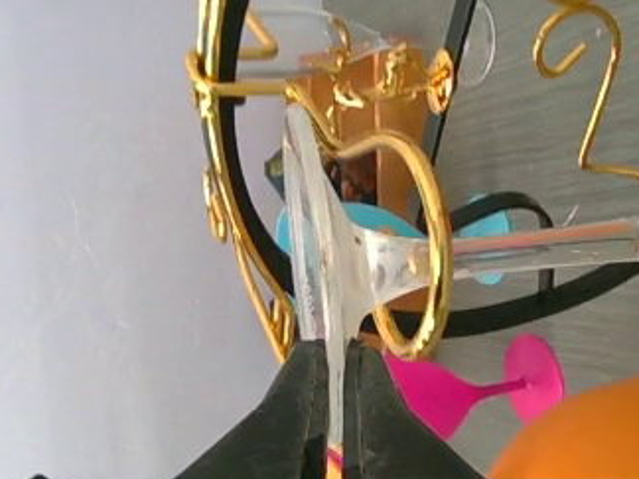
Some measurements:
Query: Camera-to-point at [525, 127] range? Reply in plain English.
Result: It's about 56.9 cm away.
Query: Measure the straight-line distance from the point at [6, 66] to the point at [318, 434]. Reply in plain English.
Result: Estimated: 85.8 cm.
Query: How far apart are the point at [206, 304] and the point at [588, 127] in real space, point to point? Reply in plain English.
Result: 55.3 cm
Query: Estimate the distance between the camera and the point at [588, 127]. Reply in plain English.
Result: Somewhere near 50.4 cm.
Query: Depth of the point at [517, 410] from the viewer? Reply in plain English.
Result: Roughly 60.2 cm from the viewpoint.
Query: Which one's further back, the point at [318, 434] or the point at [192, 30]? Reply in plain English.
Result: The point at [192, 30] is deeper.
